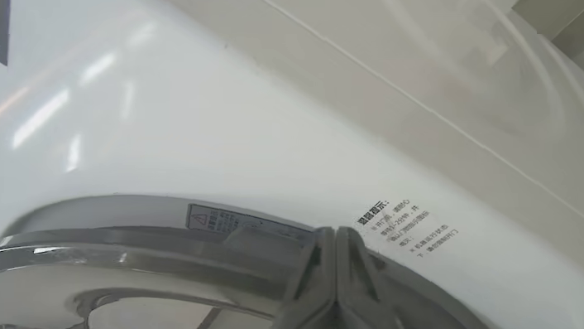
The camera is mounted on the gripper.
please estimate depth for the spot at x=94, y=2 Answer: That's 6.2 in.
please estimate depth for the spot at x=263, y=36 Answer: That's 6.5 in.
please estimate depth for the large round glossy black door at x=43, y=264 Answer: That's 8.5 in.
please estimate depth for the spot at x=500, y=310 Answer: That's 8.9 in.
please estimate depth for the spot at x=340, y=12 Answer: That's 8.3 in.
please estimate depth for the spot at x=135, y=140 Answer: That's 8.0 in.
